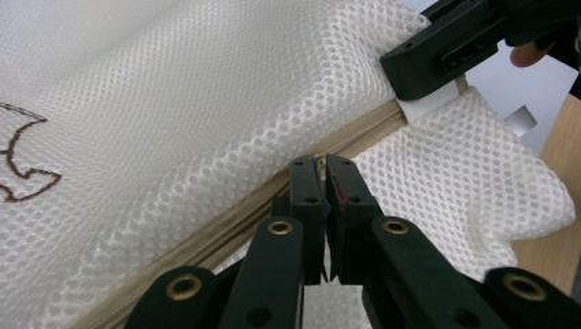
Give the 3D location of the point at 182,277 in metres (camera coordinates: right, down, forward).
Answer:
(-0.022, 0.023, 0.060)

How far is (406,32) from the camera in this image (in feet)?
0.455

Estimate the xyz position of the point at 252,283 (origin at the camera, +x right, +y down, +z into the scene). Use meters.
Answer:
(-0.007, 0.022, 0.056)

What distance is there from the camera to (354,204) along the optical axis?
74mm

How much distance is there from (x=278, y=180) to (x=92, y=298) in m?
0.067

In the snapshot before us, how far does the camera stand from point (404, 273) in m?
0.053

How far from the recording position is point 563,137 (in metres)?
0.281

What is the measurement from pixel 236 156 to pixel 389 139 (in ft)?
0.282

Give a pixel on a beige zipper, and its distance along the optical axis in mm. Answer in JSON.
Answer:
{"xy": [233, 222], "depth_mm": 101}

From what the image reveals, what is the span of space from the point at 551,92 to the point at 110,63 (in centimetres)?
41.7

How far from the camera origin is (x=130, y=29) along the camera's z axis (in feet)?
0.770

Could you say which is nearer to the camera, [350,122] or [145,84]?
[350,122]

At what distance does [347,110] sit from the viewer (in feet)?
0.446

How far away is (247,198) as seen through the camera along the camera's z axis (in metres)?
0.102

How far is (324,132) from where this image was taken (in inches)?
4.52

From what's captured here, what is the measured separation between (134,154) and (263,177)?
0.109 m

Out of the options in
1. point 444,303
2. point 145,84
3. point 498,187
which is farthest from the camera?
point 145,84

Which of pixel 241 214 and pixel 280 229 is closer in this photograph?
pixel 280 229
